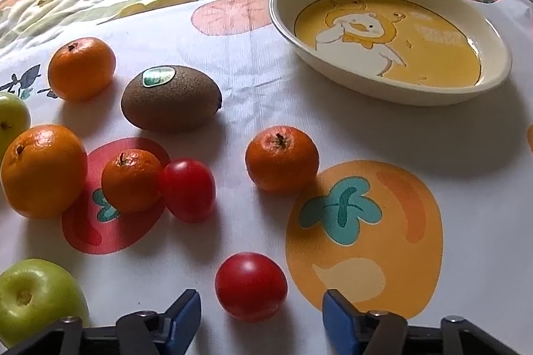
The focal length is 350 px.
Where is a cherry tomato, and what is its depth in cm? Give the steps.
Pixel: (250, 282)
Edge pixels: (221, 265), (279, 308)
Apparent span = √((279 - 221)² + (308 - 265)²) = 72 px
True span ≈ 3.2 cm
Distance from the camera = focal length × true span / apparent span = 350 × 3.2 / 72 = 15.6 cm
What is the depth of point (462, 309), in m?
0.154
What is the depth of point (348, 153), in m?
0.203
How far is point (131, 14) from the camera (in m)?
0.639
